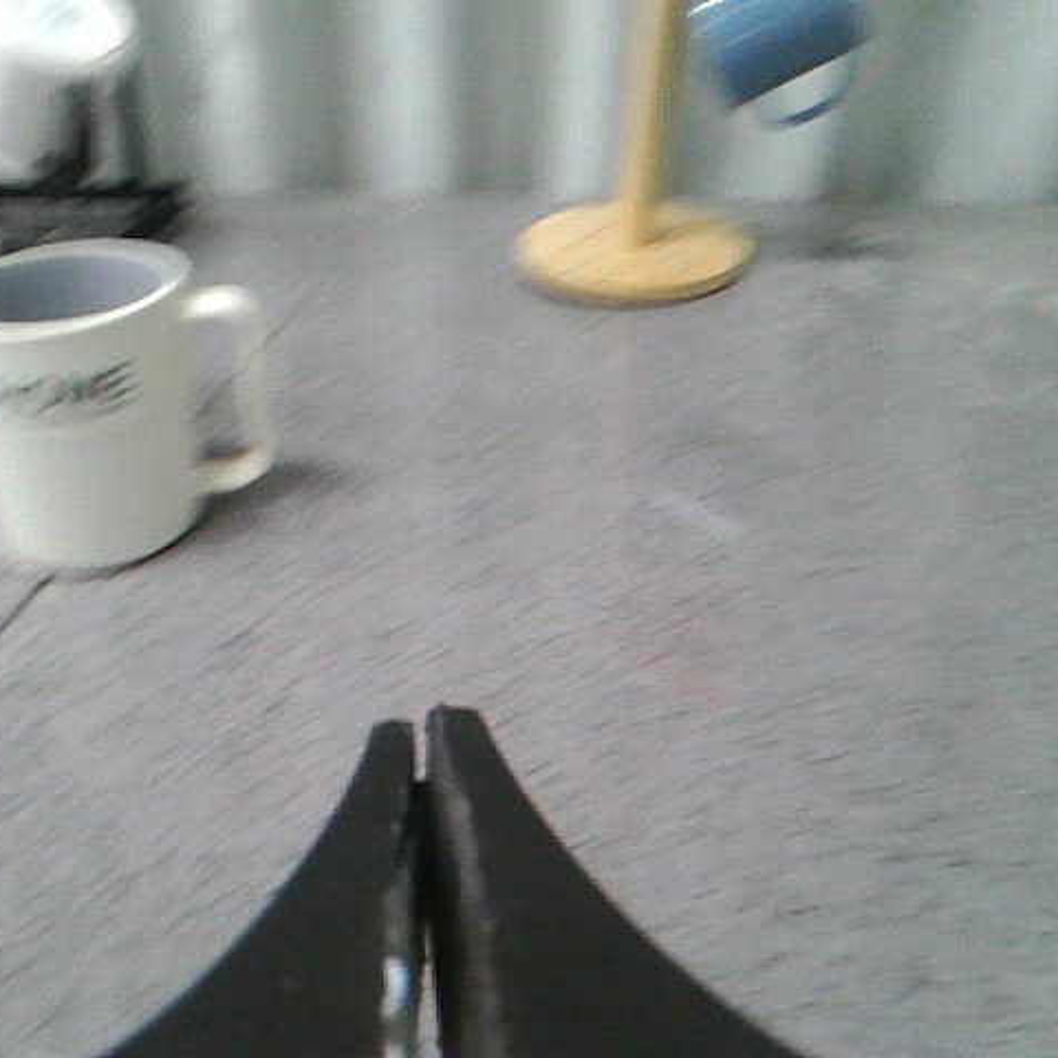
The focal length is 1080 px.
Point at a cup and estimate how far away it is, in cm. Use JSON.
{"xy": [60, 340], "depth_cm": 34.7}
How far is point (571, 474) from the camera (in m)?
0.44
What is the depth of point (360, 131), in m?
0.78
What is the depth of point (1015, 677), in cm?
32.9
